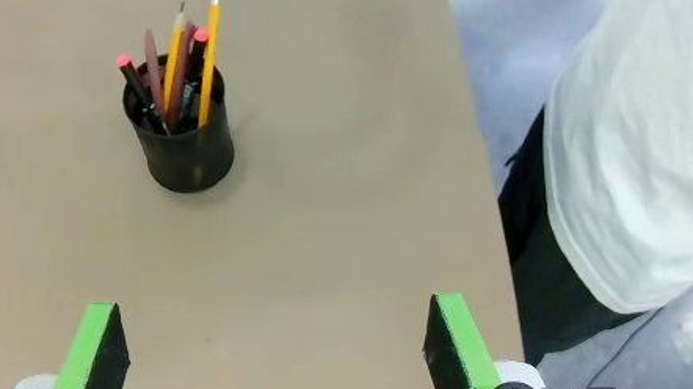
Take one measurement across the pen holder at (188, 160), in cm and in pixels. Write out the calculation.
Real span ≈ 7.4 cm
Edges: (141, 144), (228, 126)
Span in pixels = √((228 − 141)² + (144 − 126)²) = 89 px
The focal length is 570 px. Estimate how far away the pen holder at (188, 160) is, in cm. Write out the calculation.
Depth = focal length × real span ÷ span in pixels = 570 × 7.4 ÷ 89 = 47.4 cm
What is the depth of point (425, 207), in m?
0.50
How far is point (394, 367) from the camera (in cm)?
42.6
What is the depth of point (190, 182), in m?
0.50
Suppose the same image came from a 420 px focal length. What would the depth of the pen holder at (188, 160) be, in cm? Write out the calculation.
Depth = focal length × real span ÷ span in pixels = 420 × 7.4 ÷ 89 = 34.9 cm
